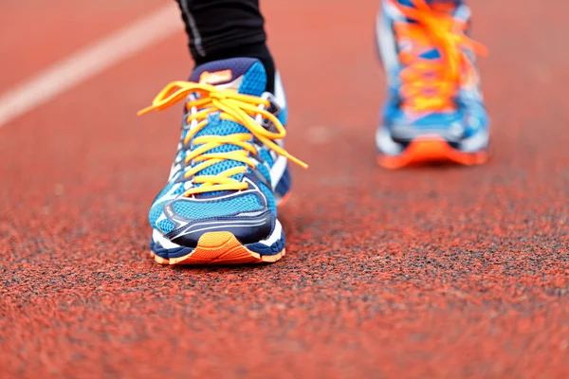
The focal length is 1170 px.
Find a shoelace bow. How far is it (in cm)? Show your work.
Position in the image: (211, 142)
Endpoints: (165, 87), (305, 167)
Size in the image = √((305 - 165)² + (167 - 87)²) = 161 px
Physical size ≈ 14.1 cm
Distance from the camera = focal length × physical size / size in the image = 1170 × 14.1 / 161 = 102.5 cm
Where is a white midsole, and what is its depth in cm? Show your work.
Position in the image: (173, 245)
Endpoints: (154, 241), (282, 233)
Size in the image = √((282 - 154)² + (241 - 233)²) = 128 px
Physical size ≈ 10.6 cm
Distance from the camera = focal length × physical size / size in the image = 1170 × 10.6 / 128 = 96.9 cm
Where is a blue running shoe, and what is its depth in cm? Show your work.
Position in the image: (223, 170)
Endpoints: (211, 262), (238, 58)
Size in the image = √((238 - 211)² + (262 - 58)²) = 206 px
Physical size ≈ 17.8 cm
Distance from the camera = focal length × physical size / size in the image = 1170 × 17.8 / 206 = 101.1 cm
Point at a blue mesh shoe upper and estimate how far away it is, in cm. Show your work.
Position in the image: (219, 202)
Endpoints: (198, 226), (249, 60)
Size in the image = √((249 - 198)² + (226 - 60)²) = 174 px
Physical size ≈ 14.7 cm
Distance from the camera = focal length × physical size / size in the image = 1170 × 14.7 / 174 = 98.8 cm
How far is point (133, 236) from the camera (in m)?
1.084
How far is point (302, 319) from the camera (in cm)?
85.6
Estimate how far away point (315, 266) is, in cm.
96.3
